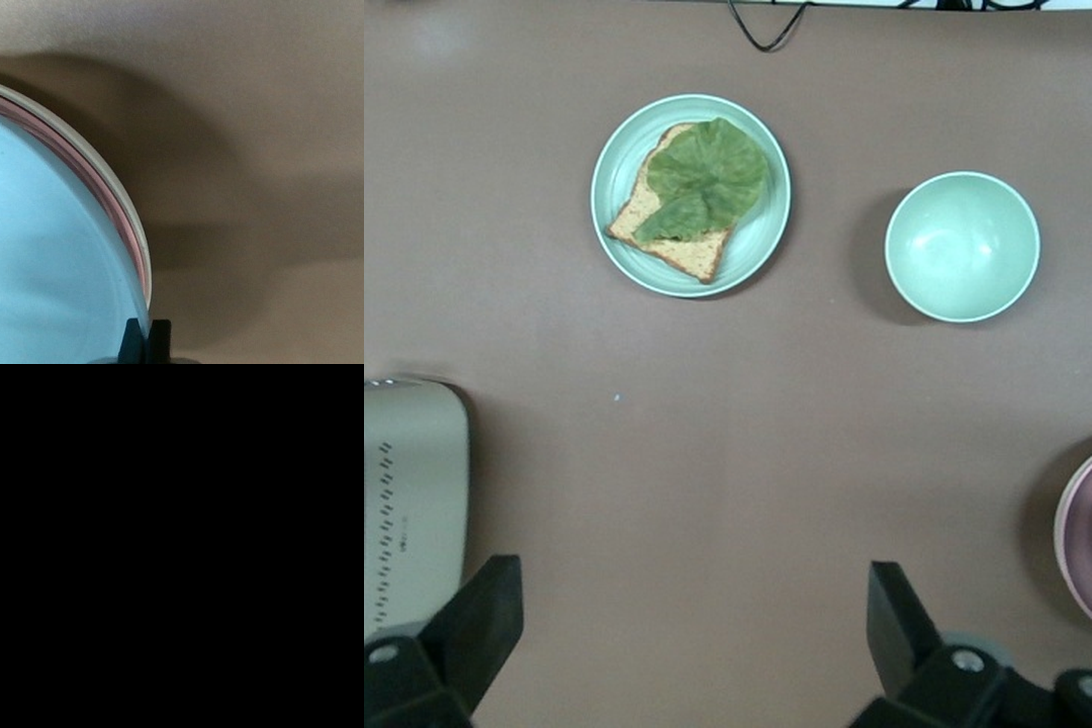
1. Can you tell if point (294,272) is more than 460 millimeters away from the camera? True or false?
false
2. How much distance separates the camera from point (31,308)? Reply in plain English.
In camera coordinates, point (31,308) has a depth of 196 millimeters.
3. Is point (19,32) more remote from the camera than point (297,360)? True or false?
false
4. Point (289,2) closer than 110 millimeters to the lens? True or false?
false
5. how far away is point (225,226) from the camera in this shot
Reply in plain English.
Point (225,226) is at a depth of 195 millimeters.
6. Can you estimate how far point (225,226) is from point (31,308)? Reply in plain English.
The distance from point (31,308) to point (225,226) is 108 millimeters.
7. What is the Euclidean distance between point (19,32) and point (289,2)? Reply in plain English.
Going straight from point (19,32) to point (289,2) covers 116 millimeters.
